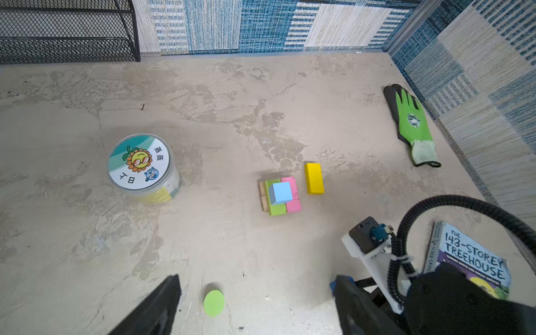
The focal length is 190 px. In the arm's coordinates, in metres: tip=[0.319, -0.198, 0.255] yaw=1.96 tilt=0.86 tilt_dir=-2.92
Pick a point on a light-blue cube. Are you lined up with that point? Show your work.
Light-blue cube: pixel (281, 193)
Spot straight below the gripper: (227, 251)
Gap right in the image: about 0.080 m
Gap up in the image: about 0.084 m
Image right, in the arm's axes = (cos(yaw), sin(yaw)) = (cos(1.96), sin(1.96)) = (-0.379, 0.925)
Image up, in the arm's axes = (-sin(yaw), cos(yaw)) = (-0.925, -0.379)
Move = gap right * image right + gap up * image up = 0.080 * (-0.379, 0.925) + 0.084 * (-0.925, -0.379) = (-0.108, 0.042) m
New position = tip + move = (0.319, -0.198) + (-0.108, 0.042) = (0.211, -0.156) m
Distance to move = sqrt((-0.108)^2 + 0.042^2) = 0.116 m
Lined up (within 0.02 m)? 0.116 >= 0.02, so no
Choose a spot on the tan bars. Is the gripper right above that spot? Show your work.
Tan bars: pixel (262, 200)
Spot straight below the gripper: (227, 251)
Gap right in the image: about 0.059 m
Gap up in the image: about 0.082 m
Image right, in the arm's axes = (cos(yaw), sin(yaw)) = (cos(1.96), sin(1.96)) = (-0.379, 0.925)
Image up, in the arm's axes = (-sin(yaw), cos(yaw)) = (-0.925, -0.379)
Move = gap right * image right + gap up * image up = 0.059 * (-0.379, 0.925) + 0.082 * (-0.925, -0.379) = (-0.098, 0.023) m
New position = tip + move = (0.319, -0.198) + (-0.098, 0.023) = (0.221, -0.175) m
Distance to move = sqrt((-0.098)^2 + 0.023^2) = 0.101 m
Lined up (within 0.02 m)? 0.101 >= 0.02, so no
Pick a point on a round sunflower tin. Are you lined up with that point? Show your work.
Round sunflower tin: pixel (139, 164)
Spot straight below the gripper: (227, 251)
Gap right in the image: about -0.131 m
Gap up in the image: about 0.106 m
Image right, in the arm's axes = (cos(yaw), sin(yaw)) = (cos(1.96), sin(1.96)) = (-0.379, 0.925)
Image up, in the arm's axes = (-sin(yaw), cos(yaw)) = (-0.925, -0.379)
Move = gap right * image right + gap up * image up = -0.131 * (-0.379, 0.925) + 0.106 * (-0.925, -0.379) = (-0.048, -0.161) m
New position = tip + move = (0.319, -0.198) + (-0.048, -0.161) = (0.271, -0.359) m
Distance to move = sqrt((-0.048)^2 + (-0.161)^2) = 0.168 m
Lined up (within 0.02 m)? 0.168 >= 0.02, so no
